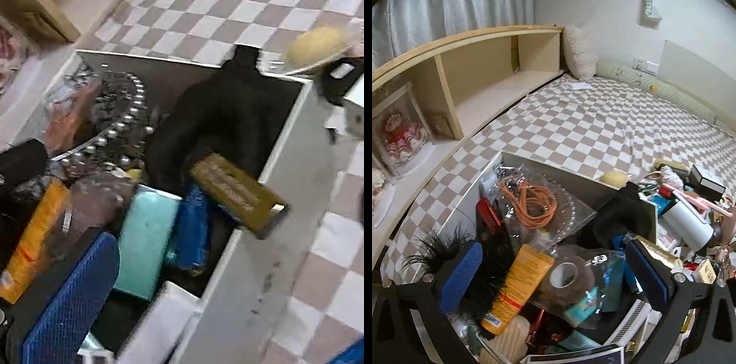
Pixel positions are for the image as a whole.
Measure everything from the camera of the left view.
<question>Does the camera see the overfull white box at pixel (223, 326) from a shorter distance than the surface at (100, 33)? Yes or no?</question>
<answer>Yes.</answer>
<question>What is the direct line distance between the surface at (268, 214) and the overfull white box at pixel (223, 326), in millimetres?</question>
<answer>About 77 mm.</answer>
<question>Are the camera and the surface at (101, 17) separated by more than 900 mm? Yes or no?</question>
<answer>No.</answer>
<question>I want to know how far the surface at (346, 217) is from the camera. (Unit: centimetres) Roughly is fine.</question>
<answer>About 30 cm.</answer>
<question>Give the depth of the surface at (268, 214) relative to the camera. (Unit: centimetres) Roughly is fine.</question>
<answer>About 19 cm.</answer>
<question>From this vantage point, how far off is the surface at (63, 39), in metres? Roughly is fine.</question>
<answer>About 0.61 m.</answer>
